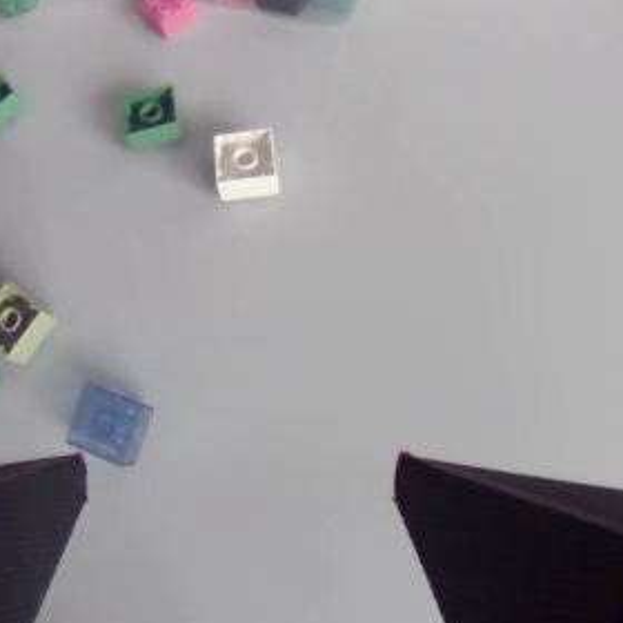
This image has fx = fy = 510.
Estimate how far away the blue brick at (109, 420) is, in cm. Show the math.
Actual size ≈ 3.2 cm
Endpoints: (98, 457), (119, 393)
Apparent size = √((119 - 98)² + (457 - 393)²) = 67 px
Distance = focal length × actual size / apparent size = 510 × 3.2 / 67 = 24.4 cm
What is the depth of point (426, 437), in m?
0.233
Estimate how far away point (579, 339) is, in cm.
23.2
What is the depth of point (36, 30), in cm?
33.3
